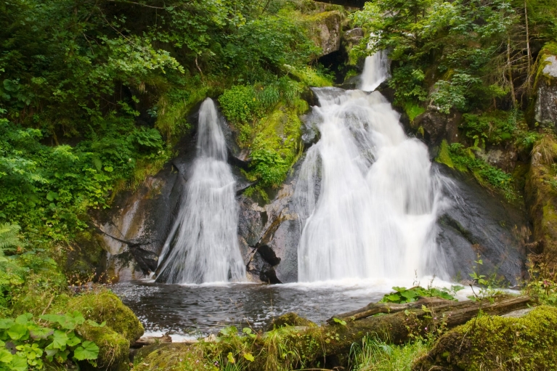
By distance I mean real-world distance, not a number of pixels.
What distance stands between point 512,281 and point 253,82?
9.26 meters

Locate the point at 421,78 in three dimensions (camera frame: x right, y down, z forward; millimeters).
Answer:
(4634, -3481, 11562)

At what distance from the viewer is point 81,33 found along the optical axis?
357 inches

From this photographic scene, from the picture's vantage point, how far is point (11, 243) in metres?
4.99

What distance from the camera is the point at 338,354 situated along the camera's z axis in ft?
11.0

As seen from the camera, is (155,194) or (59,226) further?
(155,194)

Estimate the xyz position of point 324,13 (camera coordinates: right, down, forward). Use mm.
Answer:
(2370, -8777, 18203)

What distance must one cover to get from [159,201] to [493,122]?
939 cm

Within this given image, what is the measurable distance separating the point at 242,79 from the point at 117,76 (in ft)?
13.8

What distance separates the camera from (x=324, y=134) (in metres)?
11.2

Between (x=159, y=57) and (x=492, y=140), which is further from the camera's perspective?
(x=492, y=140)

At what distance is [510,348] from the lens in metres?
2.33

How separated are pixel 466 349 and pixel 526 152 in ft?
29.5

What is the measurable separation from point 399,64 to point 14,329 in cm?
1377

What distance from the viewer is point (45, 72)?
888 centimetres

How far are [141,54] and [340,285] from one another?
696 centimetres

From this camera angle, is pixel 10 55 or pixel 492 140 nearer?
pixel 10 55

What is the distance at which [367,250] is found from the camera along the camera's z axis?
27.6 ft

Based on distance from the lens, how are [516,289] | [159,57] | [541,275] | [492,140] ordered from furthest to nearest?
[492,140] → [159,57] → [516,289] → [541,275]

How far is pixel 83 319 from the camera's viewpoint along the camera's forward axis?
3143 millimetres

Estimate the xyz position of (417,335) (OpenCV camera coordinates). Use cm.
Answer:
(135, 146, 347)

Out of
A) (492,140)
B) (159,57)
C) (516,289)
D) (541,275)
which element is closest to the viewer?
(541,275)

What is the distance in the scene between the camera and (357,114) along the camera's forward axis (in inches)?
476
